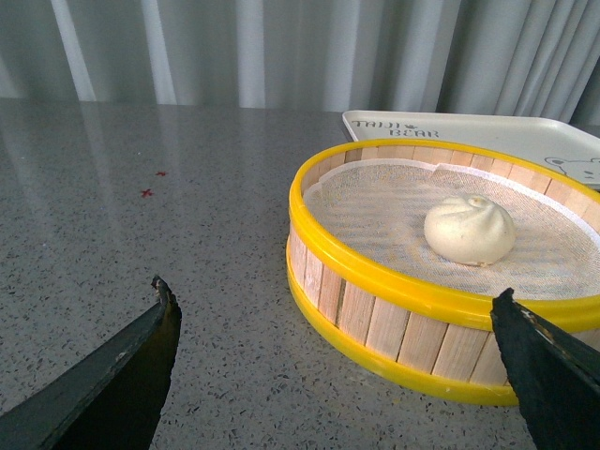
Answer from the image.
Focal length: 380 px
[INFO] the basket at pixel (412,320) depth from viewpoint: 18.0 cm
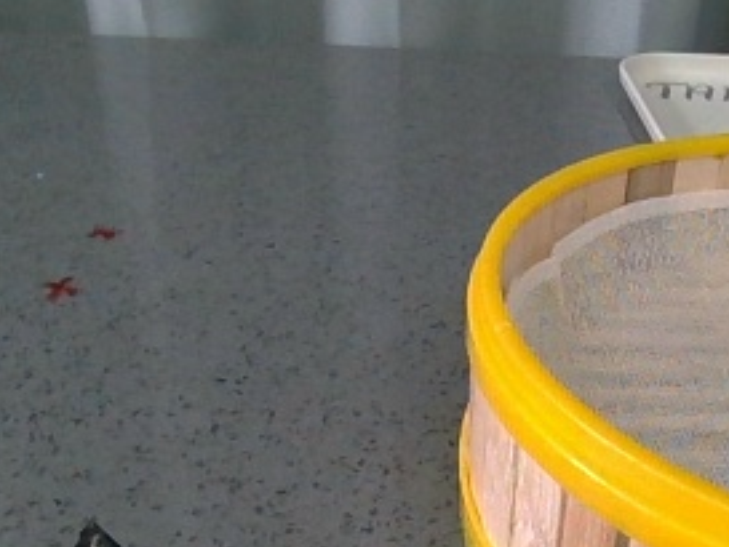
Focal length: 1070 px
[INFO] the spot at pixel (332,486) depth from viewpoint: 28.7 cm
